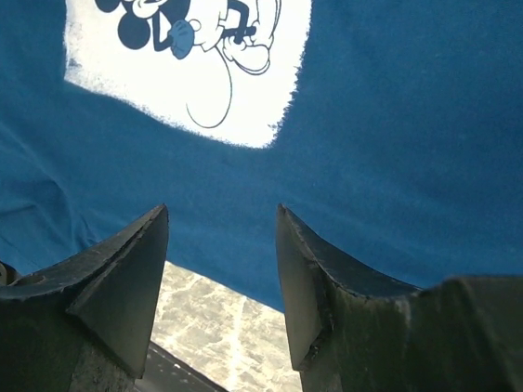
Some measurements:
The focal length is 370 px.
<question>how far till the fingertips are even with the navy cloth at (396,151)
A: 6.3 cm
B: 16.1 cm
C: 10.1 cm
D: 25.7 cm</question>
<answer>A: 6.3 cm</answer>
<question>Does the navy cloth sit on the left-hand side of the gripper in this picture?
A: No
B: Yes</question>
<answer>A: No</answer>
